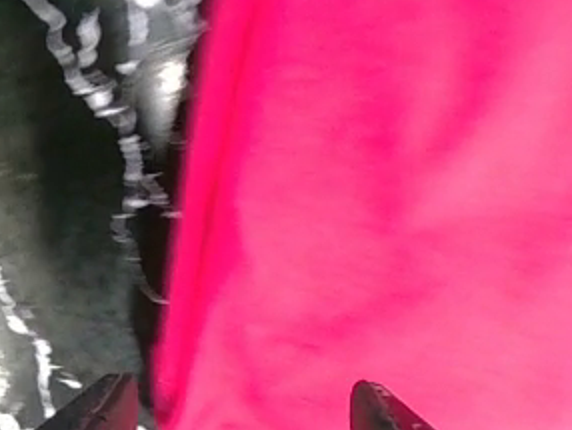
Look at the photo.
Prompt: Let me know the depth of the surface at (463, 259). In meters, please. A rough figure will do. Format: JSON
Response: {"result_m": 0.20}

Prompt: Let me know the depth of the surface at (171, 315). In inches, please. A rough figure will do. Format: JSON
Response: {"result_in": 8}

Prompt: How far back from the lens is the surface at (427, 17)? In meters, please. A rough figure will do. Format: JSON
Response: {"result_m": 0.18}

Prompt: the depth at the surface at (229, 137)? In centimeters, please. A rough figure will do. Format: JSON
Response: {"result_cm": 18}

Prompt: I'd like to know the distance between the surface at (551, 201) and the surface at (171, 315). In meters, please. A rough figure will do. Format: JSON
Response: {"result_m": 0.10}

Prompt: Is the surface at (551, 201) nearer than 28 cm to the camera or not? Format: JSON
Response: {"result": true}

